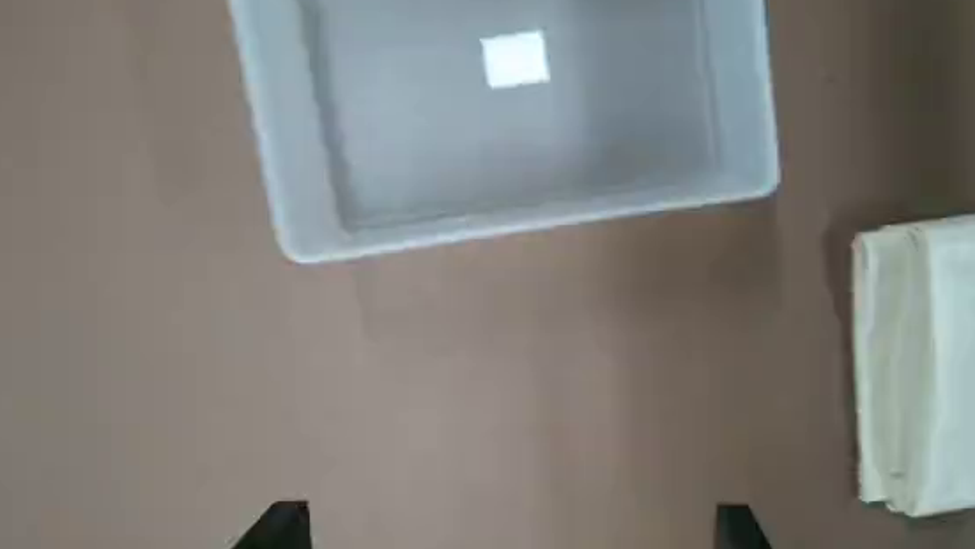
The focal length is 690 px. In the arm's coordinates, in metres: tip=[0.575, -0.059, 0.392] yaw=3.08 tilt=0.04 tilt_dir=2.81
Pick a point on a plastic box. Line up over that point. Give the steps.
Plastic box: pixel (492, 43)
Spot straight below the gripper: (532, 287)
Error right in the picture: about -0.030 m
Error up in the picture: about 0.187 m
Picture right, in the arm's axes = (cos(yaw), sin(yaw)) = (cos(3.08), sin(3.08)) = (-0.998, 0.062)
Picture up, in the arm's axes = (-sin(yaw), cos(yaw)) = (-0.062, -0.998)
Move = error right * picture right + error up * picture up = -0.030 * (-0.998, 0.062) + 0.187 * (-0.062, -0.998) = (0.018, -0.188) m
New position = tip + move = (0.575, -0.059) + (0.018, -0.188) = (0.593, -0.247) m
Distance to move = sqrt(0.018^2 + (-0.188)^2) = 0.189 m
Lined up before moving (within 0.02 m)? 0.189 >= 0.02, so no
